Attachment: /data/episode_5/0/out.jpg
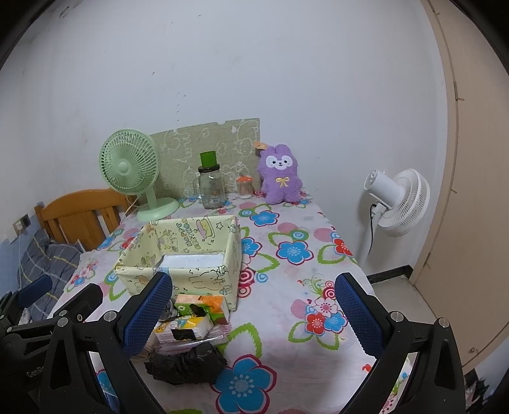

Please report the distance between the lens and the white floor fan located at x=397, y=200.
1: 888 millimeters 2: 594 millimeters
2: 594 millimeters
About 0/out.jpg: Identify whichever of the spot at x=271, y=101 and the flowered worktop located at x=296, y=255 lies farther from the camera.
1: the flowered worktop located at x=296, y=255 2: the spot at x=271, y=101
2: the spot at x=271, y=101
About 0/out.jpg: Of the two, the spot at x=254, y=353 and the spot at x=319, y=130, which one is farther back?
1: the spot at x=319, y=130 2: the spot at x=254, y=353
1: the spot at x=319, y=130
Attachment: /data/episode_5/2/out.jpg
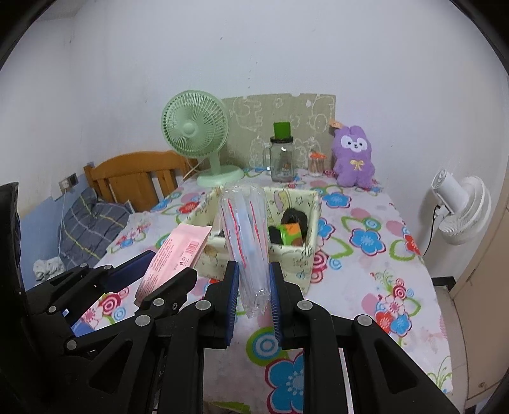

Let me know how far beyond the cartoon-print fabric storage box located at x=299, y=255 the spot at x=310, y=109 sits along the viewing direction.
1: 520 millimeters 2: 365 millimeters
2: 365 millimeters
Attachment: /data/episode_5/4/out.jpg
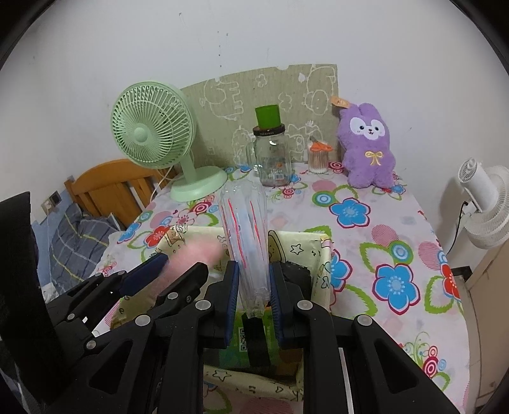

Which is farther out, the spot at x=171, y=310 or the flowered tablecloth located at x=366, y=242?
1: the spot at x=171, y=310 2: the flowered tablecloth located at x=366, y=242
2: the flowered tablecloth located at x=366, y=242
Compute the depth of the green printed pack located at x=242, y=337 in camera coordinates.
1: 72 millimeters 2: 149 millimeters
2: 149 millimeters
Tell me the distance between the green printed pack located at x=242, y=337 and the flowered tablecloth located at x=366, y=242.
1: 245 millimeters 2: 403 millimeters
1: 245 millimeters
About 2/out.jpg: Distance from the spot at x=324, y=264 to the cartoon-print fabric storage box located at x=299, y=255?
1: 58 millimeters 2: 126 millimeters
2: 126 millimeters
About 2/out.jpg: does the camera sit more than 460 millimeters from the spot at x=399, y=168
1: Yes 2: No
1: Yes
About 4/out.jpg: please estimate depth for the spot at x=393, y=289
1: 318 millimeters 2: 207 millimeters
2: 207 millimeters
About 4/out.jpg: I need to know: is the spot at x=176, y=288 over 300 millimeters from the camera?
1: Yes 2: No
2: No
